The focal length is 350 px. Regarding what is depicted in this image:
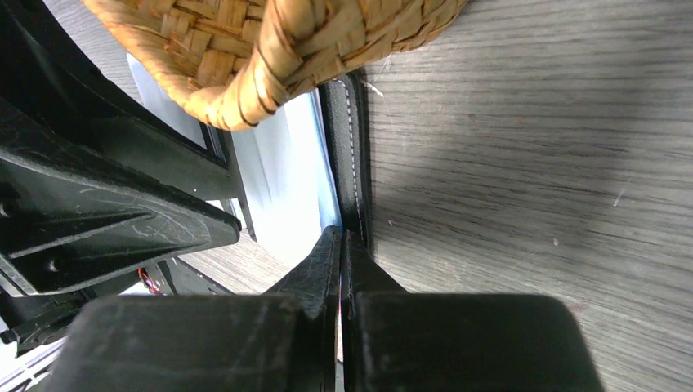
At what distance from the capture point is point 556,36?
75 millimetres

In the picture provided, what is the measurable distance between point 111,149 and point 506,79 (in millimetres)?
164

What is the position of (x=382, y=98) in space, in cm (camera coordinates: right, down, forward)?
(1.1, -3.1, 11.1)

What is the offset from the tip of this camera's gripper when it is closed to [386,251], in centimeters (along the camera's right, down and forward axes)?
(1.9, 0.5, -0.4)

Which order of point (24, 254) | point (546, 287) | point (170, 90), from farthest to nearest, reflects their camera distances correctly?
point (24, 254)
point (546, 287)
point (170, 90)

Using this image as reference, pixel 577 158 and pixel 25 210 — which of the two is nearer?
pixel 577 158

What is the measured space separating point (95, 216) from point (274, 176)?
7.2cm

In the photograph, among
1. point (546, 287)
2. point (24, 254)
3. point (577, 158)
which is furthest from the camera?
point (24, 254)

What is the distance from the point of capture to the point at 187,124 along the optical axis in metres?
0.184

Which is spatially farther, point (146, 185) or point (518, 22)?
point (146, 185)

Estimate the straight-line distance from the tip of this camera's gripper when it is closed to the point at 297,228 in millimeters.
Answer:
29

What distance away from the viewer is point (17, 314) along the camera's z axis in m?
0.353

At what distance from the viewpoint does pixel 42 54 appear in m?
0.133

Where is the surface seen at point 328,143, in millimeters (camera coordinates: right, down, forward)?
(-7, -19, 125)

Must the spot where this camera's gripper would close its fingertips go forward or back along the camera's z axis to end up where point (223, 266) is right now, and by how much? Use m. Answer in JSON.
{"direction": "forward", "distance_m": 0.136}

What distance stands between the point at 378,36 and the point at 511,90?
0.045m

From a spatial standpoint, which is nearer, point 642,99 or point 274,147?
point 642,99

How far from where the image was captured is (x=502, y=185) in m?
0.100

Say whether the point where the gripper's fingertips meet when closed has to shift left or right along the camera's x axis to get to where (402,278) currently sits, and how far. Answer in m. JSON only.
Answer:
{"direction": "right", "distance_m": 0.026}

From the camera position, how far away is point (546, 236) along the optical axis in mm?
99

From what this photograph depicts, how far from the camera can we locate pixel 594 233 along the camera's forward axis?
3.54 inches

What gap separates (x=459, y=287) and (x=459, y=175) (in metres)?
0.047

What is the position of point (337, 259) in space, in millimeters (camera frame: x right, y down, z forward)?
(-3, 19, 108)

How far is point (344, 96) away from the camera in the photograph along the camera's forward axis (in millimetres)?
114

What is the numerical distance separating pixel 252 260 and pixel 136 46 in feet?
0.636

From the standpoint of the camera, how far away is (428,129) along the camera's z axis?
0.106m

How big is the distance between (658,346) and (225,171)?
173 millimetres
